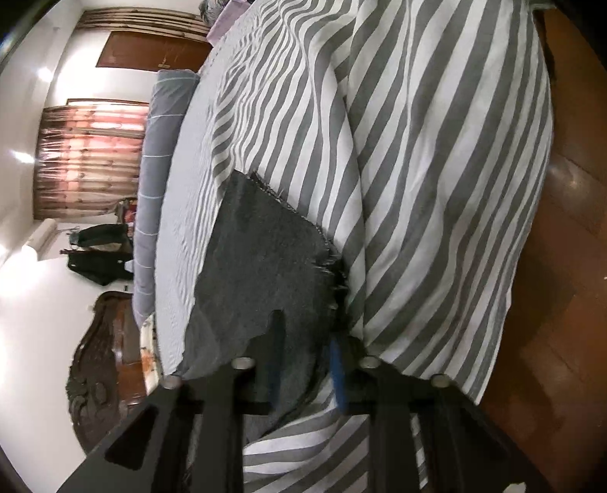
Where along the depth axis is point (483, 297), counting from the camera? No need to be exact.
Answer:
Around 8 cm.
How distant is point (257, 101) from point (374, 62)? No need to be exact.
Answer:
About 11 cm, straight-line.
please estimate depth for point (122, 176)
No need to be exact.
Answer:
260 cm, roughly.
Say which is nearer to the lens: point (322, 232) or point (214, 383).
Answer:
Should be point (214, 383).
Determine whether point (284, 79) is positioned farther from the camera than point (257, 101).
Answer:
No.
